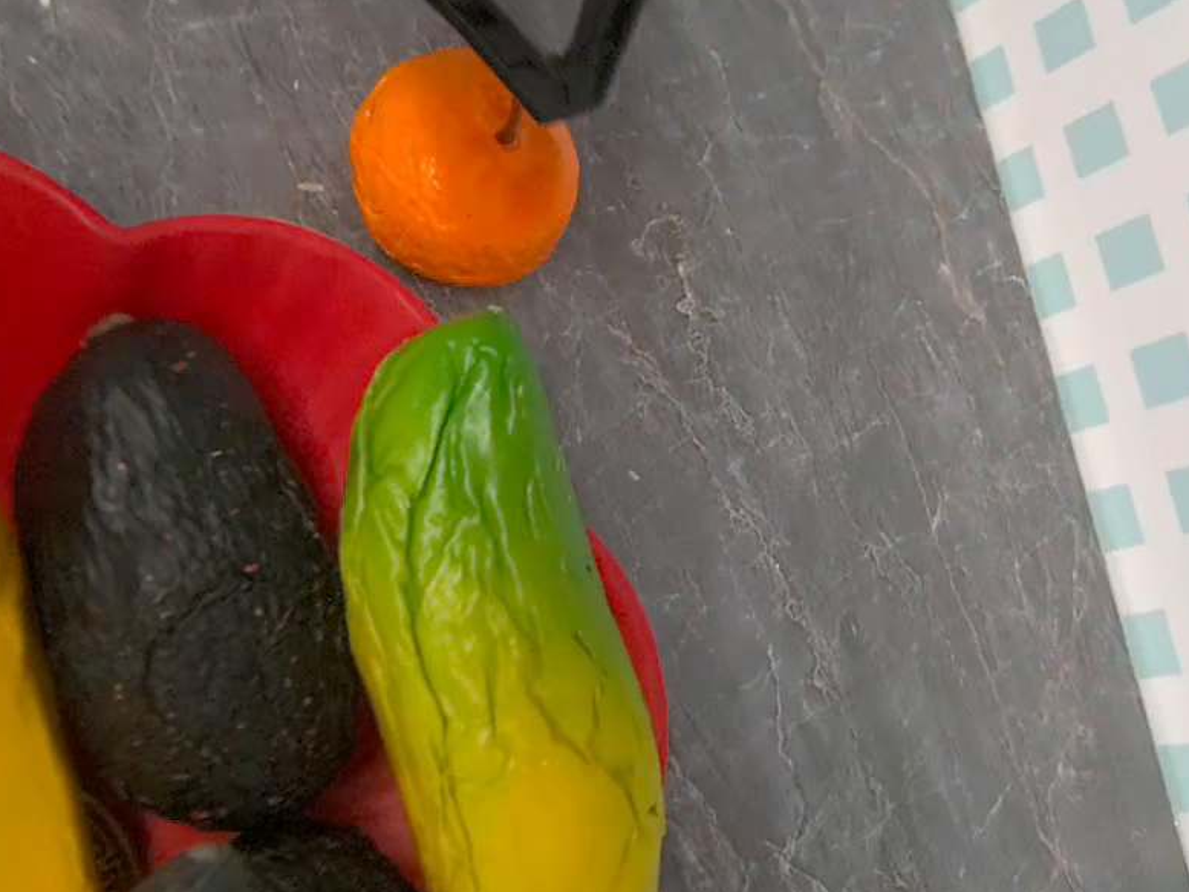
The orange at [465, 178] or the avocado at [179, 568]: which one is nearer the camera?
The avocado is the nearer one.

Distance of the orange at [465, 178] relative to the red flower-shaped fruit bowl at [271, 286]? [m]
approx 0.063 meters

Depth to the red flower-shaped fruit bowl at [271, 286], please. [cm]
Looks like 22.0 centimeters.

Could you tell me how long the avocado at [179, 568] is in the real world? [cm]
About 9.0 centimeters, I think.

